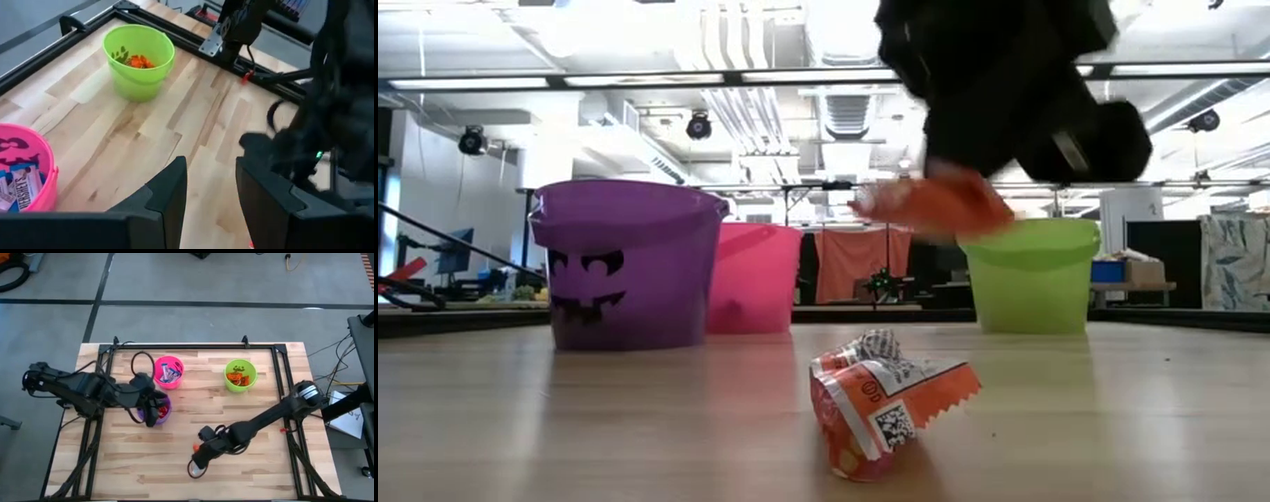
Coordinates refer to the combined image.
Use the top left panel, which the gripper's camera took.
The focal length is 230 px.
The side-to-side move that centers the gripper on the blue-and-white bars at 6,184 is 29 cm left.
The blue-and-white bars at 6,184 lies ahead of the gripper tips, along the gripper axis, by 19 cm.
